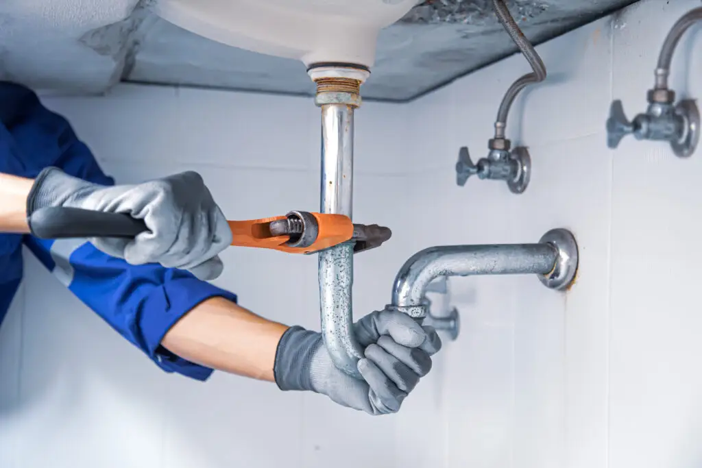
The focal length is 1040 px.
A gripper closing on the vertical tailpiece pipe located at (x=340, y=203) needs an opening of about 3.2 centimeters.
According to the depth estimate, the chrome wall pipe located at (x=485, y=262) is 116.8 centimeters from the camera.
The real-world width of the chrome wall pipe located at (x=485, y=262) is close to 3.2 centimeters.
